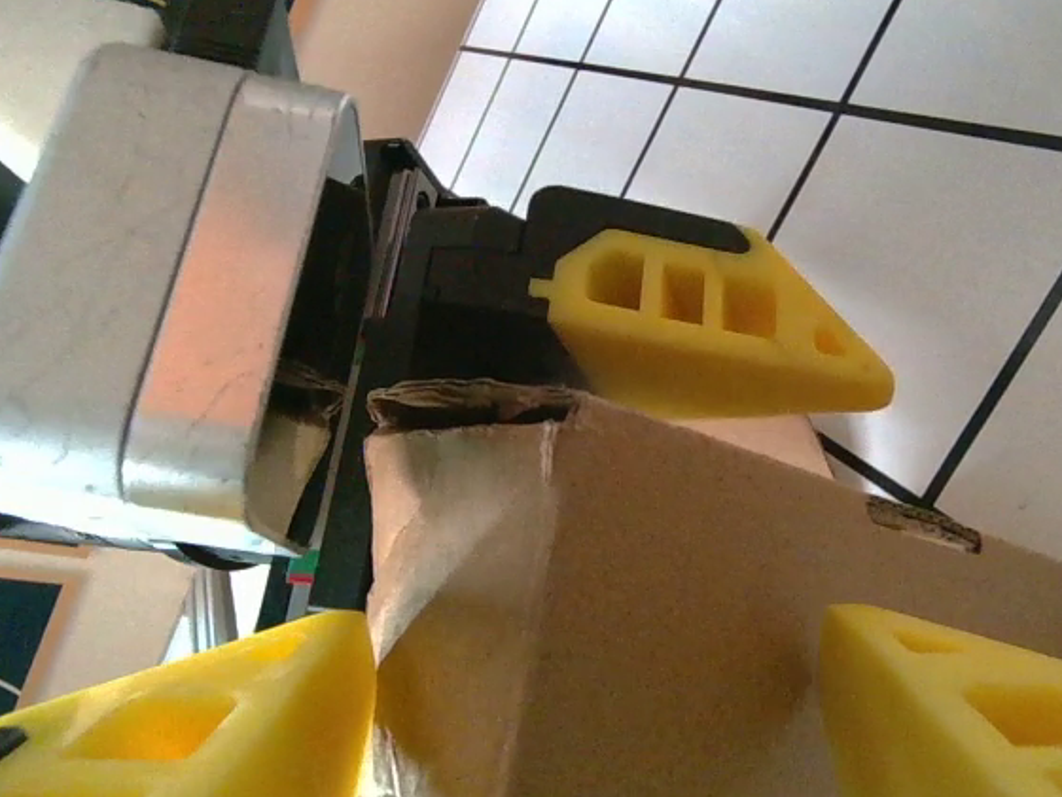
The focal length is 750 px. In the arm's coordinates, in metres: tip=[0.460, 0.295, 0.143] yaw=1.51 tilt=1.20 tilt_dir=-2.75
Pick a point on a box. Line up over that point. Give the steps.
Box: at (608, 582)
Going straight down, the gripper lands at: (1023, 712)
Gap right in the image ≈ 0.016 m (measured parallel to the ground, though from here the point appears left of the landing spot)
Gap up in the image ≈ 0.003 m
Image right, in the arm's axes = (cos(yaw), sin(yaw)) = (cos(1.51), sin(1.51)) = (0.061, 0.998)
Image up, in the arm's axes = (-sin(yaw), cos(yaw)) = (-0.998, 0.061)
Move = gap right * image right + gap up * image up = 0.016 * (0.061, 0.998) + 0.003 * (-0.998, 0.061) = (-0.002, 0.016) m
New position = tip + move = (0.460, 0.295) + (-0.002, 0.016) = (0.458, 0.311) m
Length of the move = sqrt((-0.002)^2 + 0.016^2) = 0.016 m
Lined up to begin with (within 0.02 m)? 0.016 < 0.02, so yes
